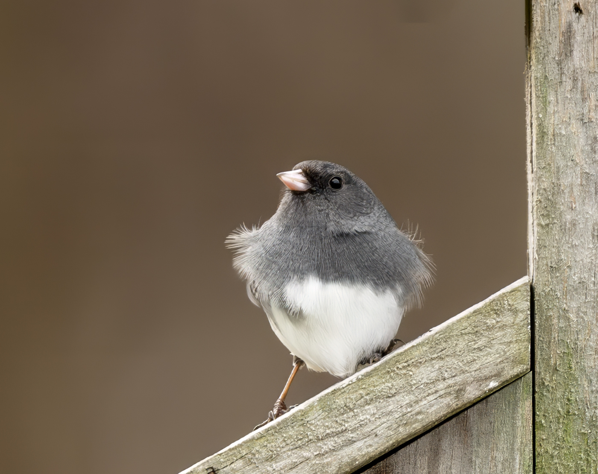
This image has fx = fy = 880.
camera range to the bird located at (330,272): 29 cm
the bird located at (330,272) width, estimated: 6 cm
